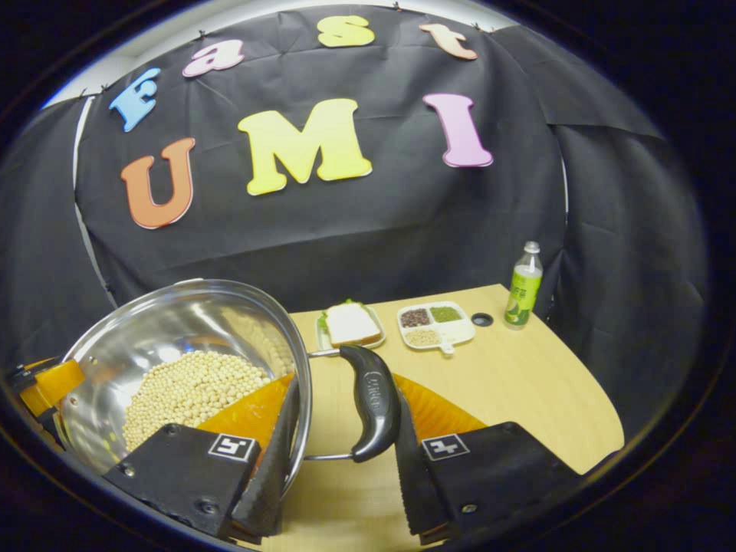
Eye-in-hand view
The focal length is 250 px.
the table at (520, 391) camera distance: 327 mm.
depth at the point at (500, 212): 722 mm.
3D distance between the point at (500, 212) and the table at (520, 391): 635 mm.
